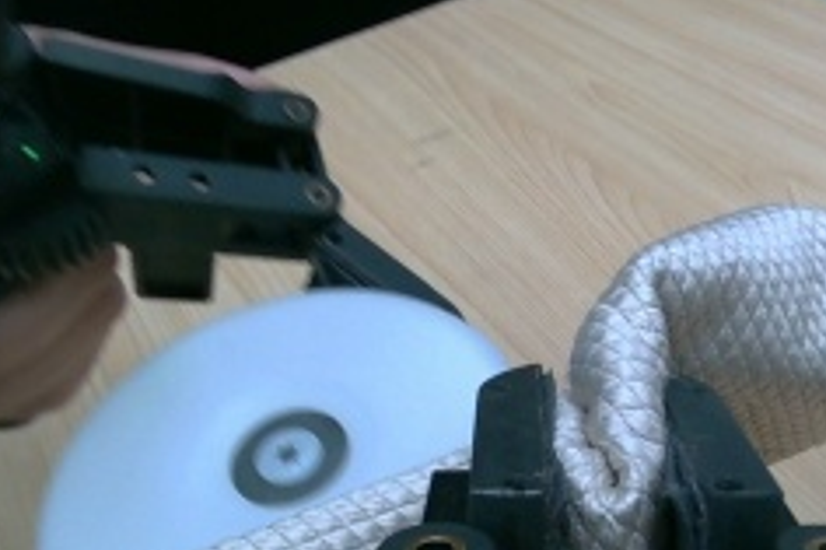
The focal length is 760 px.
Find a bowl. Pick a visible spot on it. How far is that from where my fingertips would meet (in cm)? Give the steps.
Where the fingertips would meet: at (583, 440), depth ≈ 11.2 cm
Bowl: at (239, 453), depth ≈ 12.5 cm
Forward = object depth - fingertip depth = 12.5 - 11.2 = 1.3 cm
Right of the fingertips ≈ -5.6 cm
Down from the fingertips ≈ 0.3 cm
Total distance = sqrt(forward^2 + right^2 + down^2) = sqrt(1.3^2 + (-5.6)^2 + 0.3^2) = 5.8 cm
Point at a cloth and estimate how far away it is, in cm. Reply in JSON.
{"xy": [764, 334], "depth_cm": 10.4}
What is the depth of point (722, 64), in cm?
43.8
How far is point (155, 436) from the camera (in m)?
0.13
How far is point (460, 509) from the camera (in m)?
0.09
